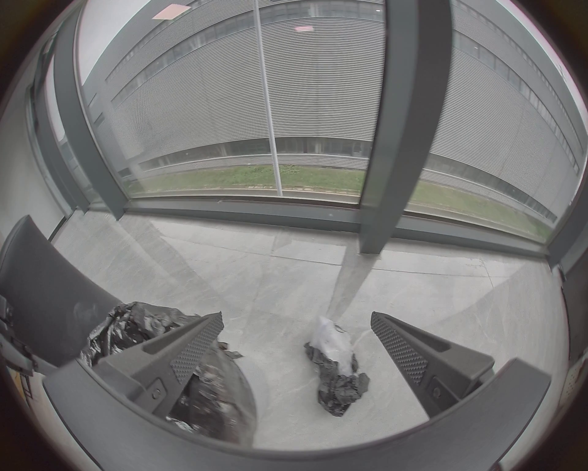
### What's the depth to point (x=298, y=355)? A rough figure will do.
27 cm or so.

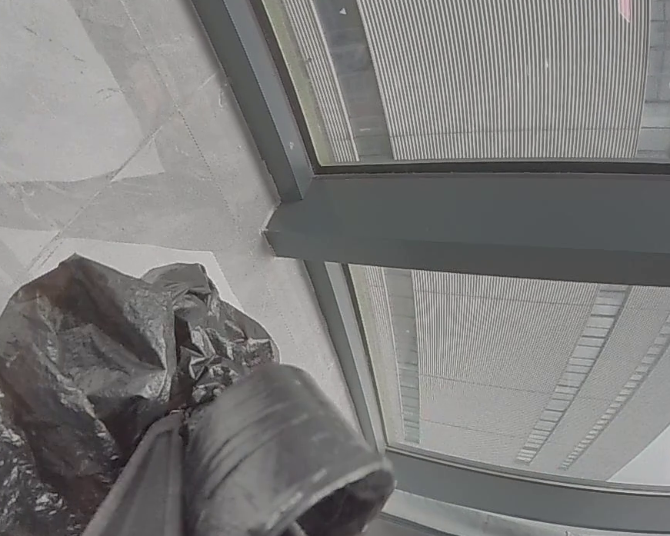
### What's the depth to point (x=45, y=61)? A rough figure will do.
25 cm or so.

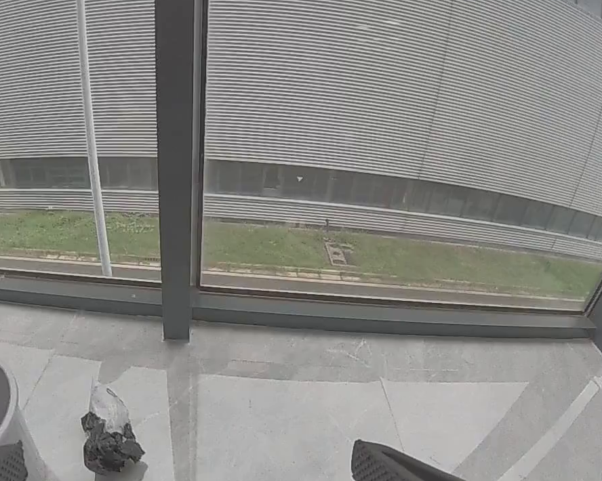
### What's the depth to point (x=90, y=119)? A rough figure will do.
62 cm or so.

